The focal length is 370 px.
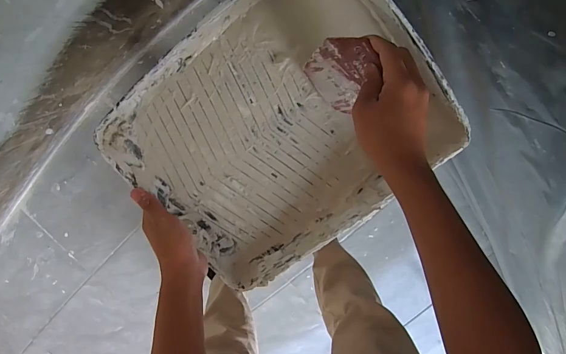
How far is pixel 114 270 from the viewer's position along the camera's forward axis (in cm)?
94.4

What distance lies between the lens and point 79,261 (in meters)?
0.929

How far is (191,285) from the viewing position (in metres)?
0.383

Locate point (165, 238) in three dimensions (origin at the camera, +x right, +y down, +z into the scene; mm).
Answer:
(-128, 65, 392)

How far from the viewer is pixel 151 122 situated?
0.418m

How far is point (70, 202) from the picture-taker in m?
0.886

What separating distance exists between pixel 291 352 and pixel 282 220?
80.3 centimetres

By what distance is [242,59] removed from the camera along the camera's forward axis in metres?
0.418

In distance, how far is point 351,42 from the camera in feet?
1.163

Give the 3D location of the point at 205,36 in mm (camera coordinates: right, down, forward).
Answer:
(-79, -159, 388)

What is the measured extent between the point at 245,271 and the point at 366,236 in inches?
23.47

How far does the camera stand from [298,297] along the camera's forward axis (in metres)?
1.032

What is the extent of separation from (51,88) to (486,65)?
0.642m

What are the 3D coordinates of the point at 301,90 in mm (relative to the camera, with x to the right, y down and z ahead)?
(23, -103, 437)

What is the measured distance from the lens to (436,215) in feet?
1.008
